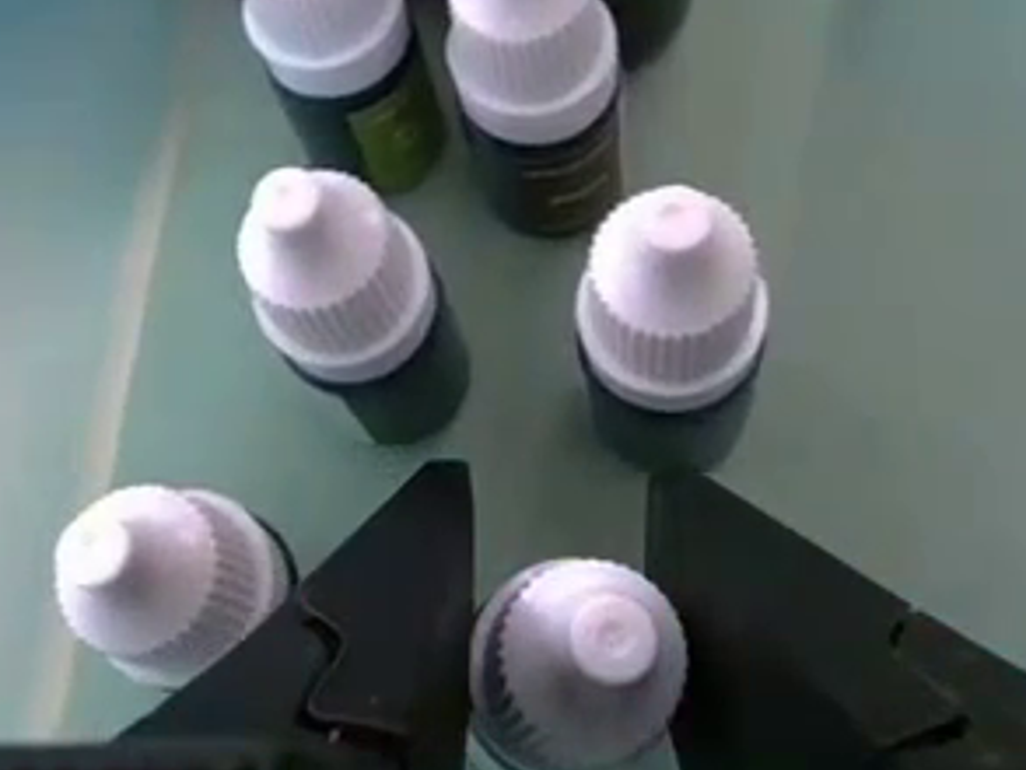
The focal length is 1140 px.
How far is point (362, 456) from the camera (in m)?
0.139
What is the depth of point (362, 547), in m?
0.086
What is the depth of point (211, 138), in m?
0.159
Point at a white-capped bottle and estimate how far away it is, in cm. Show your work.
Pixel: (674, 313)
Endpoints: (576, 329), (765, 329)
Size in pixels = 765 - 576 = 189 px
True size ≈ 1.7 cm
Distance from the camera = focal length × true size / size in pixels = 1140 × 1.7 / 189 = 10.3 cm
